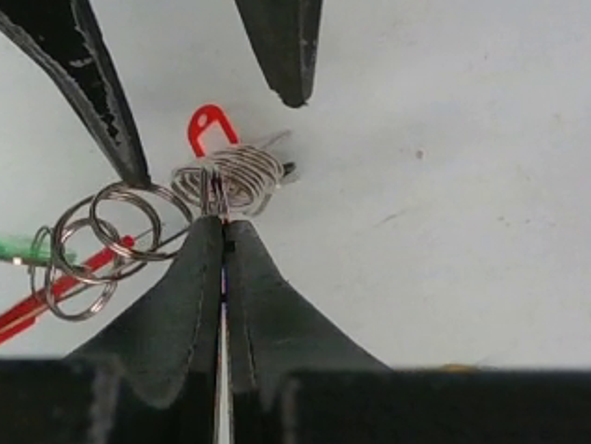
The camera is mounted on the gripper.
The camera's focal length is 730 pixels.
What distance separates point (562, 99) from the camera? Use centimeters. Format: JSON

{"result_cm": 40.8}

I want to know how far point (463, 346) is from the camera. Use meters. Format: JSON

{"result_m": 0.387}

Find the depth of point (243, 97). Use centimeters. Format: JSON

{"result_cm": 35.2}

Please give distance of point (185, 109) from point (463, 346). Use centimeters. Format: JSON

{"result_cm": 18.5}

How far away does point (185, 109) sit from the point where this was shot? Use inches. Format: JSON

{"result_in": 13.5}

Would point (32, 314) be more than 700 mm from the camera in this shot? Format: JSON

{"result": false}

